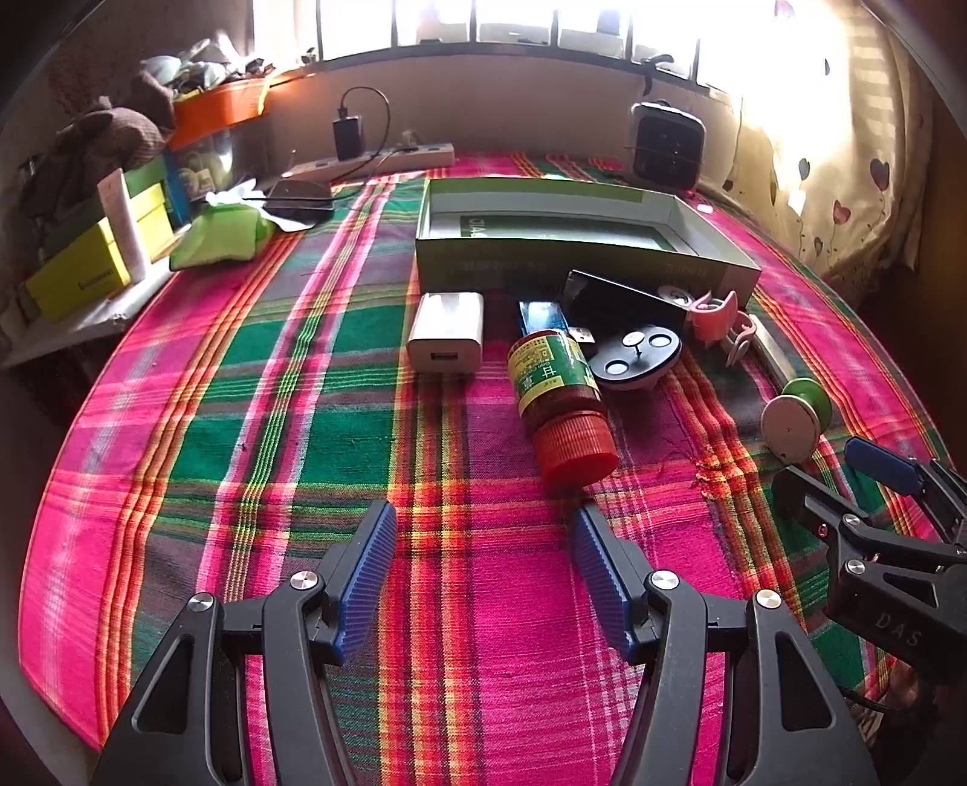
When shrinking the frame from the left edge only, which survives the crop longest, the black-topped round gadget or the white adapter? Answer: The black-topped round gadget
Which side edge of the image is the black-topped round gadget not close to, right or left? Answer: Left
